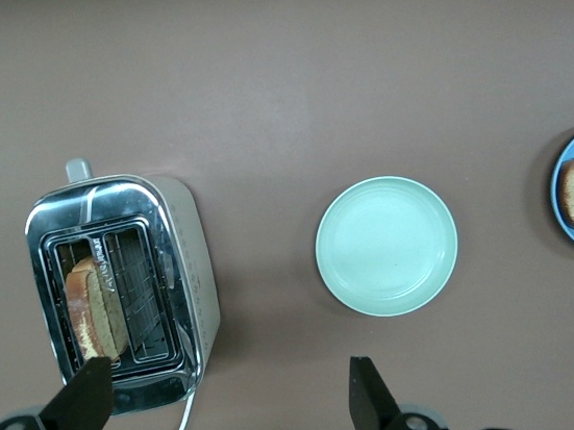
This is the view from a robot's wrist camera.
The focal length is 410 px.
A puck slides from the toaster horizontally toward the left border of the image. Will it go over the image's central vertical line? No
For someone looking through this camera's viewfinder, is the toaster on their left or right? Left
